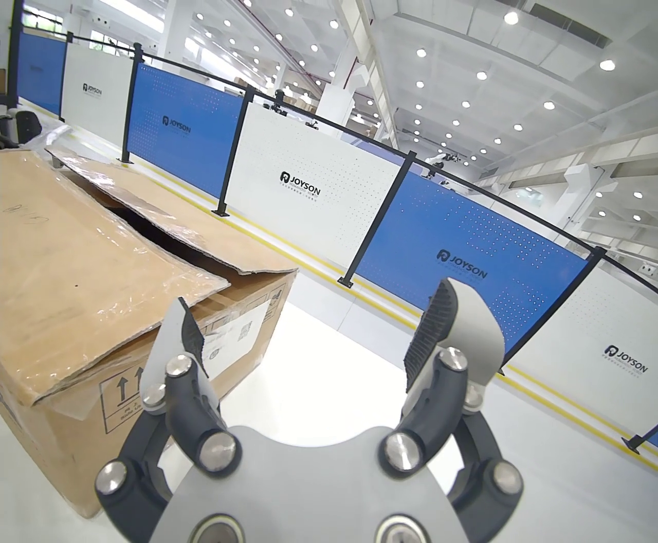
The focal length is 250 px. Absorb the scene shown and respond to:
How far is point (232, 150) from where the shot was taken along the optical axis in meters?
2.330

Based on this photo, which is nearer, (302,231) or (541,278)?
(541,278)

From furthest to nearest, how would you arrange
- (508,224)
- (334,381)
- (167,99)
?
(167,99), (508,224), (334,381)

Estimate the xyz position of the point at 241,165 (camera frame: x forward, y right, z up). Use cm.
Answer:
(236.5, -75.5, 103.8)

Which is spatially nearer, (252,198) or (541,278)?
(541,278)

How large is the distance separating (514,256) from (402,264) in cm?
83.1

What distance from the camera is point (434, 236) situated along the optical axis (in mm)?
1979

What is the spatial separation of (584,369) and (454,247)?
1411 mm

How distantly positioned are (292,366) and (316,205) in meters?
2.033

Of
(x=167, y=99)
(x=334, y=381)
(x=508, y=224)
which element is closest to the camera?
(x=334, y=381)

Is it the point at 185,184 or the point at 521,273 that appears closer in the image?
the point at 521,273

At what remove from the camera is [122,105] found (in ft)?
7.798

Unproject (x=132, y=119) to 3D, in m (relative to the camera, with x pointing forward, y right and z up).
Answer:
(2.430, -1.924, 1.604)

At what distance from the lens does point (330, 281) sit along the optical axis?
219.5 centimetres

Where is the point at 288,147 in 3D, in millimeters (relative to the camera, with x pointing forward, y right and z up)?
(2171, -275, 1121)

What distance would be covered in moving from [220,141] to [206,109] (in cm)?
30.8

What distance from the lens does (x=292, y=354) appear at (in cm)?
40.7

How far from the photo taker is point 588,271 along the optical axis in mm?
1634

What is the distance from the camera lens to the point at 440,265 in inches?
79.80

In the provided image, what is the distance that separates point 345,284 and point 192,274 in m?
2.093

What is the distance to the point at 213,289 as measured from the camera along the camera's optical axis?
0.183 metres

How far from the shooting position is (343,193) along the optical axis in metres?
2.155

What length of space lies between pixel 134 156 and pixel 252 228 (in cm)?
161.2
